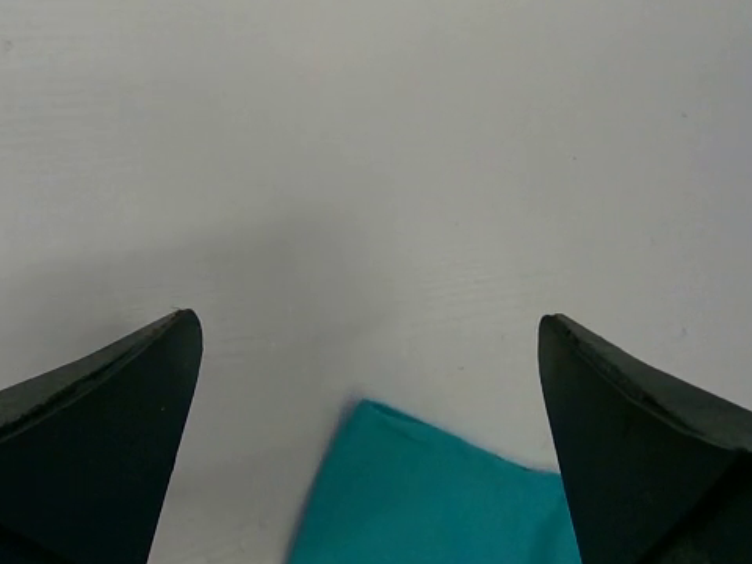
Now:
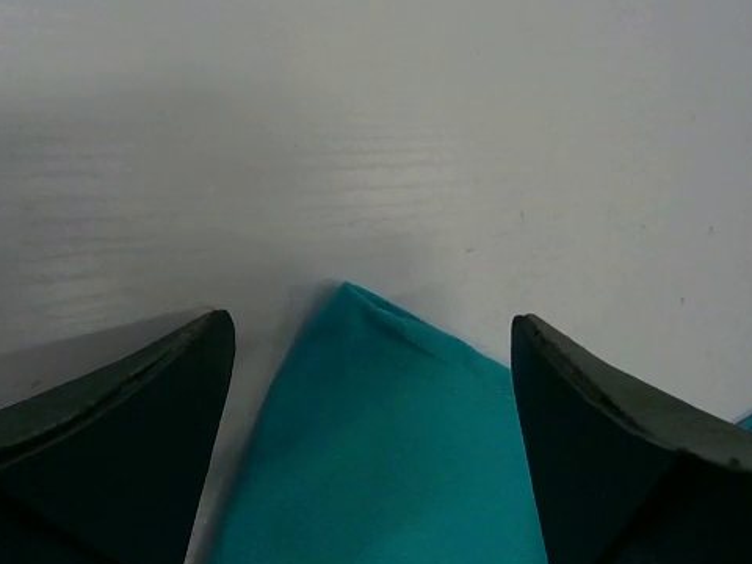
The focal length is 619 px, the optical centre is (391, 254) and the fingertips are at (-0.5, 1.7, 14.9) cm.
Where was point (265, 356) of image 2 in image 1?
[304, 465]
